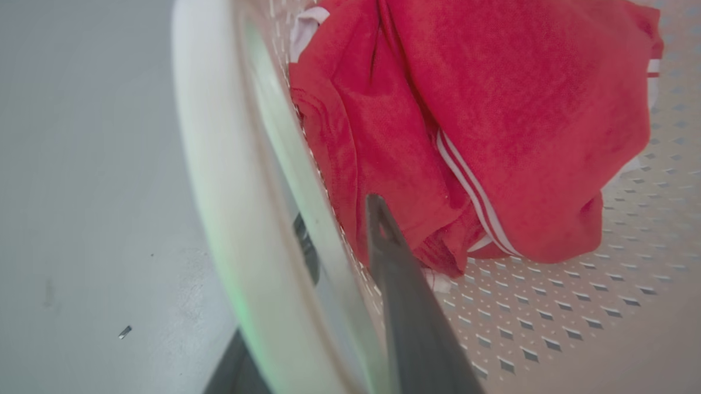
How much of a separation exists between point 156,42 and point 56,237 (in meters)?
0.217

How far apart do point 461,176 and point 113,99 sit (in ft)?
1.084

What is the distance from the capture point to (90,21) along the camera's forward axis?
0.857ft

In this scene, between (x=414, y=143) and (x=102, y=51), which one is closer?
(x=414, y=143)

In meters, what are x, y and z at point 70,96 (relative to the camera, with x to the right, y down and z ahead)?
(-0.274, -0.098, 0.266)

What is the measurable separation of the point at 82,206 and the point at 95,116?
9.0 centimetres

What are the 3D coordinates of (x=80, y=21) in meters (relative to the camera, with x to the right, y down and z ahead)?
(-0.265, -0.172, 0.259)

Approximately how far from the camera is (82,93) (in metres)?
0.267

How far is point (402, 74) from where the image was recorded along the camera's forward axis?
0.606 feet

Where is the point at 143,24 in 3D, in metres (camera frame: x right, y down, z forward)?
(-0.207, -0.173, 0.272)

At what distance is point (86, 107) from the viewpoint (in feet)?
0.885

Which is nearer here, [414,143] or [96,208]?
[414,143]

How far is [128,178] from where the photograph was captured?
0.281 meters

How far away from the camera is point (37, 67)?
256mm

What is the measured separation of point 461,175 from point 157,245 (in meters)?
0.272

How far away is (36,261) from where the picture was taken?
0.879ft

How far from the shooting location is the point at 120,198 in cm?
28.0

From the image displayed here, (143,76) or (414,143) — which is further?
(143,76)

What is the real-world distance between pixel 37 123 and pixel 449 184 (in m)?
0.382

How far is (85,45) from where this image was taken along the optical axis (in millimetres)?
263

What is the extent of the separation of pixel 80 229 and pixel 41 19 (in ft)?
0.686
